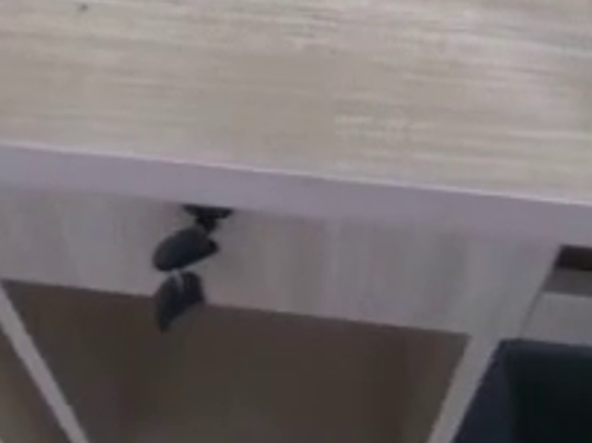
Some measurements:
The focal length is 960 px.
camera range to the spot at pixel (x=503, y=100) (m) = 0.330
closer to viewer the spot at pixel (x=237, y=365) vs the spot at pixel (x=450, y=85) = spot at pixel (x=450, y=85)
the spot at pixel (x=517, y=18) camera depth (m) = 0.350
